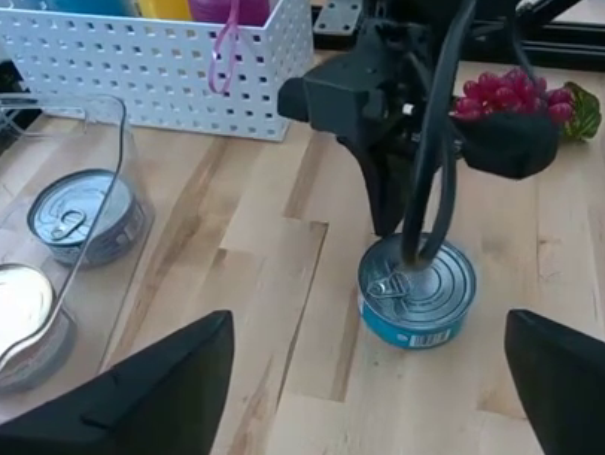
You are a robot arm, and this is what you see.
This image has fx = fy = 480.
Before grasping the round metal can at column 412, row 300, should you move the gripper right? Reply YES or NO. YES
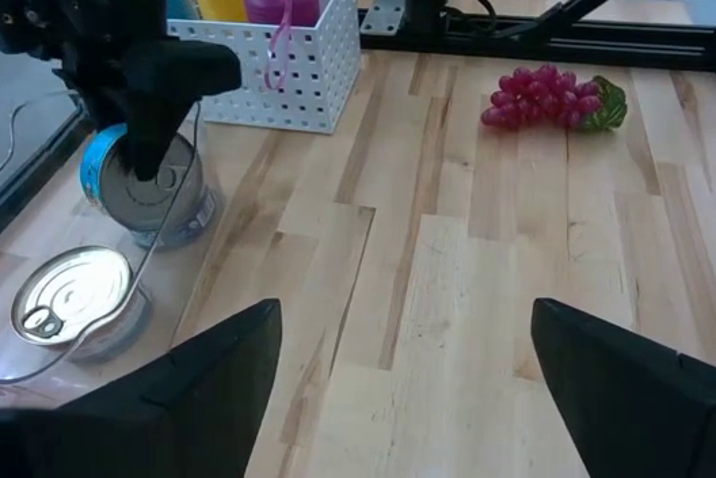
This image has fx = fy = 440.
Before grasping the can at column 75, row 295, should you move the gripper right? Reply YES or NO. NO
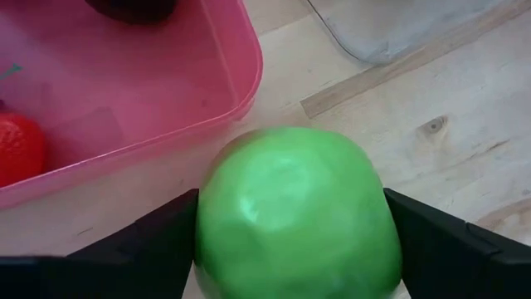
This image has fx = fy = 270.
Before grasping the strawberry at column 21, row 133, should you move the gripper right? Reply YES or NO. NO
